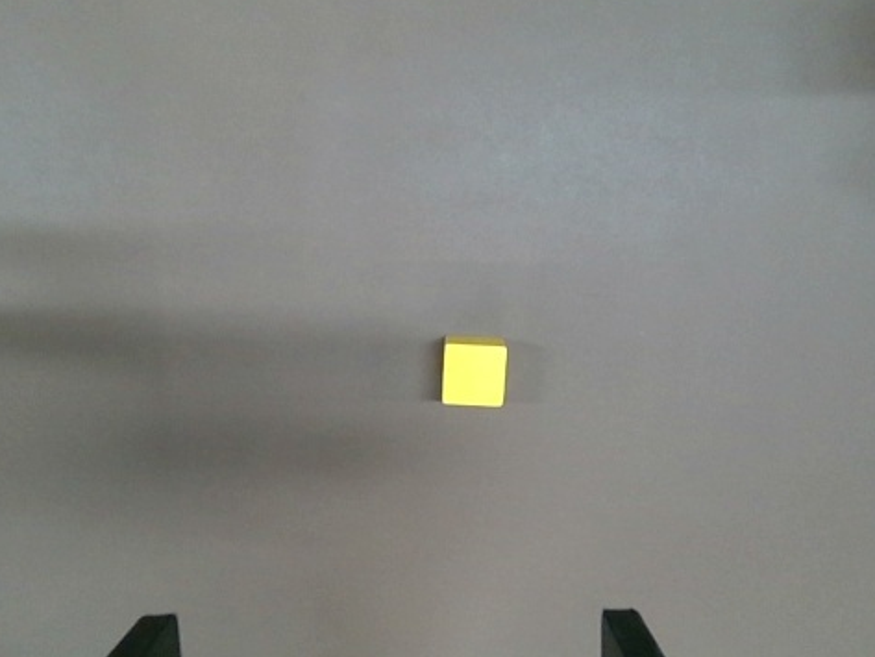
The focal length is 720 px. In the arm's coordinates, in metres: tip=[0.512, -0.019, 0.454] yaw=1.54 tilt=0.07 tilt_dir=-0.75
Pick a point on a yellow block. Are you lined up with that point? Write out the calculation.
Yellow block: pixel (474, 361)
Where the gripper would land: (446, 349)
Offset right in the picture ≈ 0.023 m
Offset up in the picture ≈ -0.009 m
Picture right, in the arm's axes = (cos(yaw), sin(yaw)) = (cos(1.54), sin(1.54)) = (0.031, 1.000)
Picture up, in the arm's axes = (-sin(yaw), cos(yaw)) = (-1.000, 0.031)
Move = offset right * picture right + offset up * picture up = 0.023 * (0.031, 1.000) + (-0.009) * (-1.000, 0.031) = (0.010, 0.023) m
Goal = tip + move = (0.512, -0.019) + (0.010, 0.023) = (0.522, 0.004) m
Distance to move = sqrt(0.010^2 + 0.023^2) = 0.025 m
Lined up (within 0.02 m)? 0.025 >= 0.02, so no
